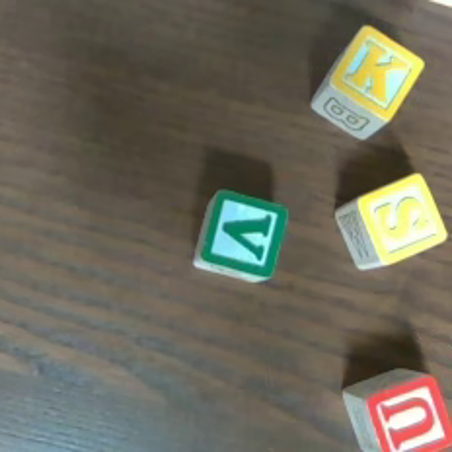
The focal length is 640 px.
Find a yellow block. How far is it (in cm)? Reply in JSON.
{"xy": [376, 71], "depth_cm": 26.0}
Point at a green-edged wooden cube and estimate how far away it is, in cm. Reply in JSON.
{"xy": [246, 223], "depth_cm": 25.7}
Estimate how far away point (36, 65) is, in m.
0.288
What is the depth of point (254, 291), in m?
0.287
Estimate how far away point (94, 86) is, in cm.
28.8
